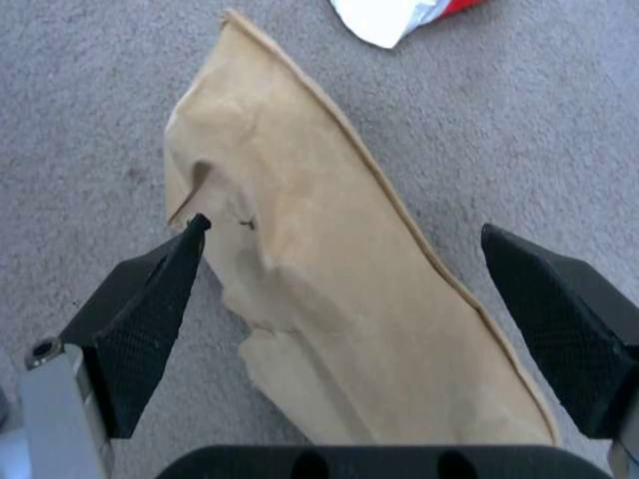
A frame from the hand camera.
What's the distance from my viewpoint to the spot at 220,390? (Unit: cm) Number only. Answer: 15.5
What's the distance from my viewpoint to the spot at 468,231? (Unit: cm) Number only. Answer: 18.5
What's the distance from my viewpoint to the spot at 56,94? (Unit: cm) Number only. Answer: 17.1
What's the distance from my viewpoint to the spot at 217,350? (Unit: cm) Number only. Answer: 15.8
What's the distance from my viewpoint to the spot at 40,62? (Unit: cm) Number only. Answer: 17.2
What's the distance from my viewpoint to the spot at 595,197? (Unit: cm) Number only. Answer: 19.6
Can you tell how far the spot at 529,237 is from the camera? (Unit: cm) Number only. Answer: 18.8
